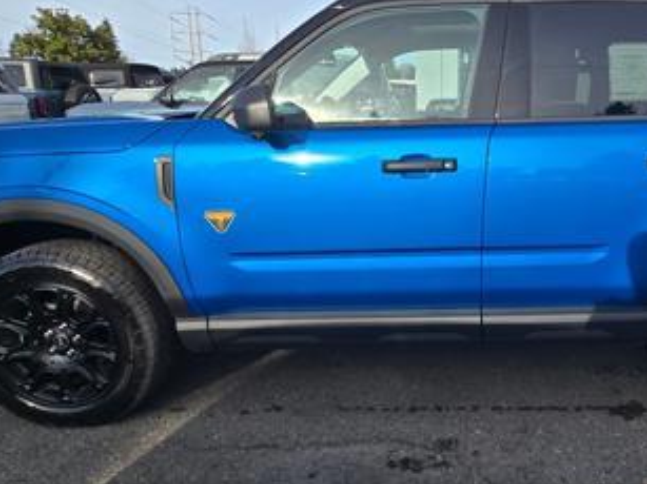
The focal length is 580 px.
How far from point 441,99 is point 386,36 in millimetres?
392

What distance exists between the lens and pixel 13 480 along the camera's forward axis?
273cm

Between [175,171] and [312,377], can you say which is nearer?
[175,171]

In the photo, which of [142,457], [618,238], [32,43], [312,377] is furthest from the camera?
[32,43]

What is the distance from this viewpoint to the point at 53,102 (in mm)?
12603

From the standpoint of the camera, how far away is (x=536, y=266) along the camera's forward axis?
2.43 m

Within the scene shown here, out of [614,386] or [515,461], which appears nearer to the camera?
[515,461]

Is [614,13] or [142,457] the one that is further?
[142,457]

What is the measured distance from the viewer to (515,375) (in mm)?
3046

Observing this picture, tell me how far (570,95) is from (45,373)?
2.71m

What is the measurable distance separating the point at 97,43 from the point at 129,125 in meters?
42.5

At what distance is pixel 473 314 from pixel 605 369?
1083mm

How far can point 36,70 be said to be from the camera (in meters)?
17.3

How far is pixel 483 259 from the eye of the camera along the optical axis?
2480 mm

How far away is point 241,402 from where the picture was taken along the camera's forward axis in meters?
3.13

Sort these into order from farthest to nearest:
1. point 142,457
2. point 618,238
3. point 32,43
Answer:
point 32,43, point 142,457, point 618,238

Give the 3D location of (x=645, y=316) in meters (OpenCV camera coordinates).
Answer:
(1.48, 0.35, 2.41)

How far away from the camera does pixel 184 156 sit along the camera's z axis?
266 cm

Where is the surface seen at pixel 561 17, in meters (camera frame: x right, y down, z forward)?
(1.06, -1.01, 2.39)

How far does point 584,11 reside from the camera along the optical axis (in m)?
2.38

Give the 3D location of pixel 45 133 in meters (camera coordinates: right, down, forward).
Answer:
(-1.19, -0.49, 2.94)

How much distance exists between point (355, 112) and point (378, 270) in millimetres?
713

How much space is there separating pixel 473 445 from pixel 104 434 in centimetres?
171
